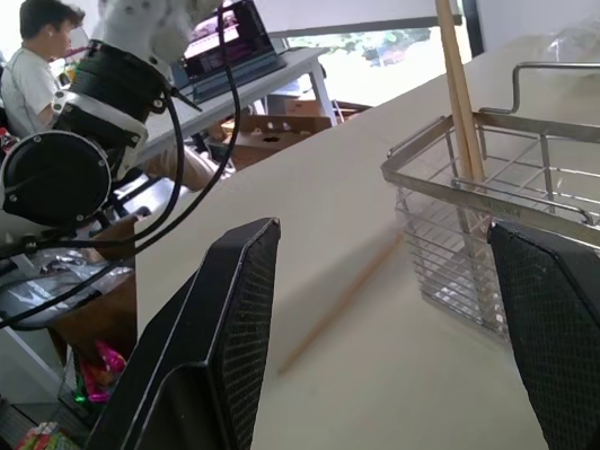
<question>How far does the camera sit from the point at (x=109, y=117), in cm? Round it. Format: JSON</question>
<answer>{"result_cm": 32}</answer>
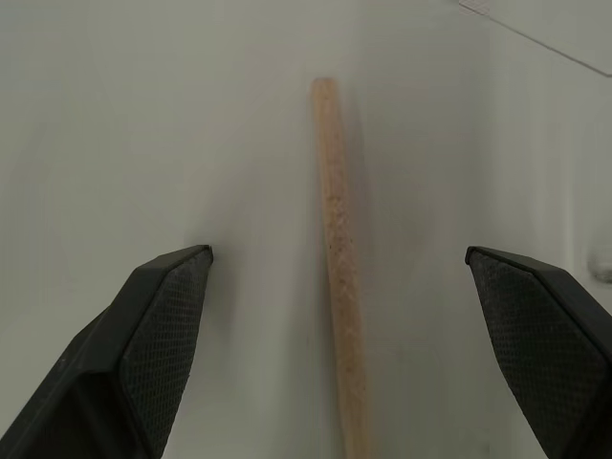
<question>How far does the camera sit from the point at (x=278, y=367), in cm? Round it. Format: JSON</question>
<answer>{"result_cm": 10}</answer>
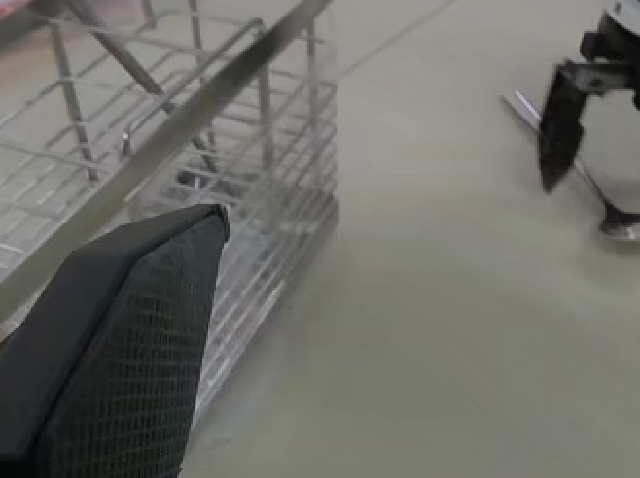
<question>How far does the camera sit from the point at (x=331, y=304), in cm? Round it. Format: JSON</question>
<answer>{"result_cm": 34}</answer>
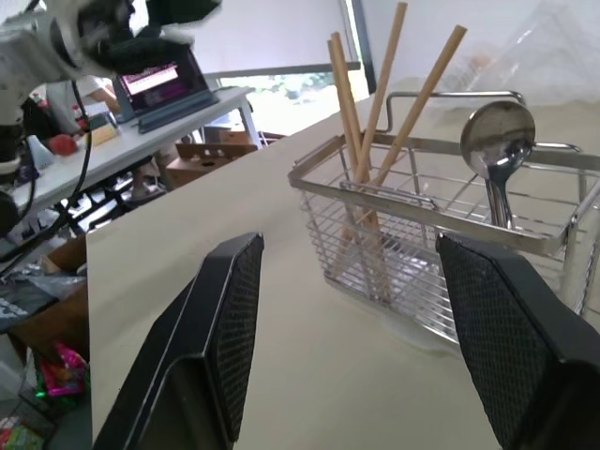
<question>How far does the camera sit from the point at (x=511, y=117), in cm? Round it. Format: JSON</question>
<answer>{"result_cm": 24}</answer>
